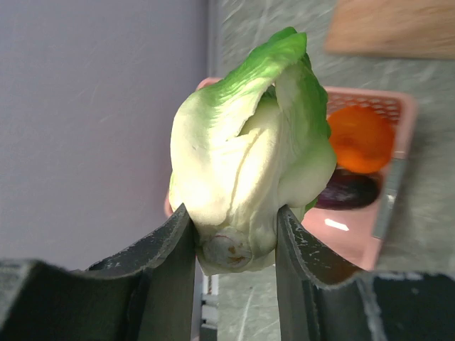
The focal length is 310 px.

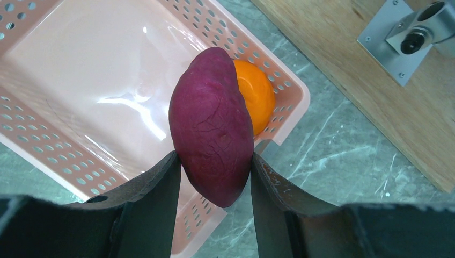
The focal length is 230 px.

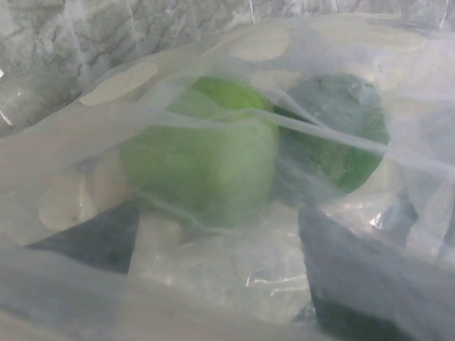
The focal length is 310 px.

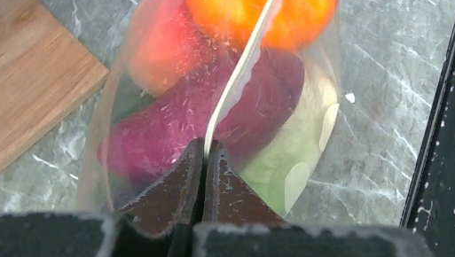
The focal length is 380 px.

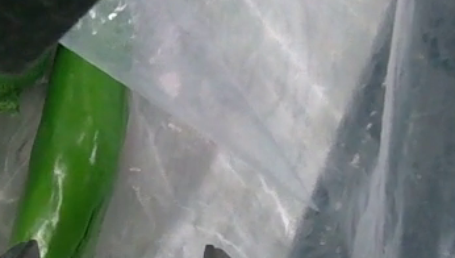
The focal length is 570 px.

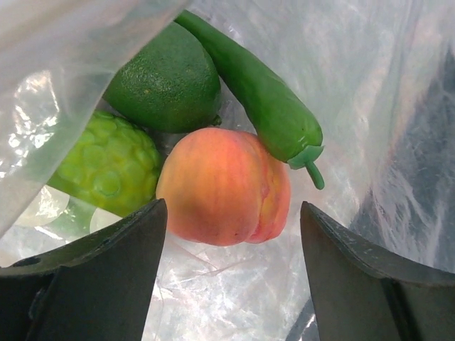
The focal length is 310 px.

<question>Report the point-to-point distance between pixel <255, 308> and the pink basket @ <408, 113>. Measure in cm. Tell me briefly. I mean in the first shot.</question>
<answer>32.8cm</answer>
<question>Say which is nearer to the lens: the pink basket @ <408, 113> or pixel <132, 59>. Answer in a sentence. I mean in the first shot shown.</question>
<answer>It's the pink basket @ <408, 113>.</answer>
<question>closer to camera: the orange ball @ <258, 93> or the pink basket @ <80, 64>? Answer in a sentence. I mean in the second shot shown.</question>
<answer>It looks like the orange ball is nearer.</answer>
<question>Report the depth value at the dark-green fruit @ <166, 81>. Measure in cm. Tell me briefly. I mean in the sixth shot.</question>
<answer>18.2cm.</answer>
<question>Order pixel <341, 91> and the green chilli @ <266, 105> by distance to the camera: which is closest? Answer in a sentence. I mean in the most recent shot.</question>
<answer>The green chilli @ <266, 105> is closer.</answer>
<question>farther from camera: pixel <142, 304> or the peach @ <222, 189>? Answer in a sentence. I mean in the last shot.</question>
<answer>The peach @ <222, 189> is the more distant one.</answer>
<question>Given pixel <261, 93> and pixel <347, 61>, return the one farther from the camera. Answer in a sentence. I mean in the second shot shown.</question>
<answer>Pixel <347, 61> is further away.</answer>
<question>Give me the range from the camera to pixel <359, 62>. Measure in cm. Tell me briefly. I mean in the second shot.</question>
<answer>Looks like 32.4cm.</answer>
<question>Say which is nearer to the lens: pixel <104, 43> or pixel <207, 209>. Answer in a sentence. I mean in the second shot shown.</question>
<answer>The closer one is pixel <207, 209>.</answer>
